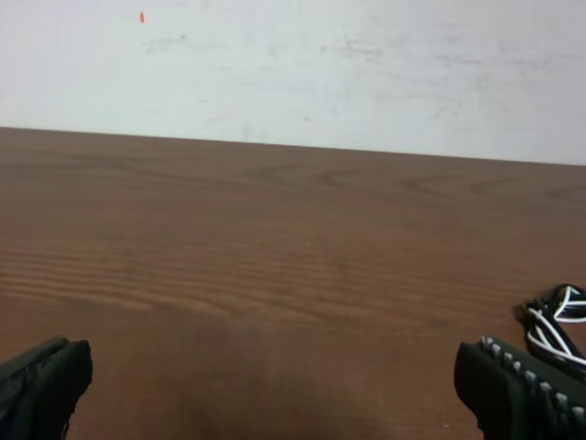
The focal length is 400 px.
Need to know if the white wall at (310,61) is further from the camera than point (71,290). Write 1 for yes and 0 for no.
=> 1
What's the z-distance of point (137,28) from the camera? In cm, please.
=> 51.7 centimeters
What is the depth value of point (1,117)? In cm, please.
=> 58.0 centimeters
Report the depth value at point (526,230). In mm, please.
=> 457 millimeters
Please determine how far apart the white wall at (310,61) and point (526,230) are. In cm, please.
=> 34.1 centimeters
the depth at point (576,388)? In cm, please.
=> 7.0 centimeters
